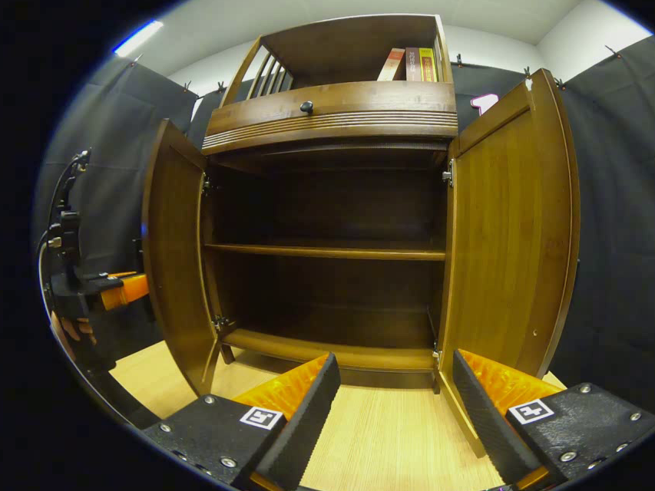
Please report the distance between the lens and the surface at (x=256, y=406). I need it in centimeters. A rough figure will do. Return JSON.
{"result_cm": 8}

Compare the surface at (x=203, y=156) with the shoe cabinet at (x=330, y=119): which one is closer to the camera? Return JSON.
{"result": "shoe cabinet at (x=330, y=119)"}

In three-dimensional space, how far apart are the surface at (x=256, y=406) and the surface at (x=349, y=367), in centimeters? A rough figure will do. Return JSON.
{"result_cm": 28}

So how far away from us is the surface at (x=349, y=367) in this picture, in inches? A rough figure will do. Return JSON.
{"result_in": 13}

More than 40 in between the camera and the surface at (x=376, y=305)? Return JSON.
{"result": false}

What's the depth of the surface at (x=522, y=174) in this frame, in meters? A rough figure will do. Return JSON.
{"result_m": 0.10}

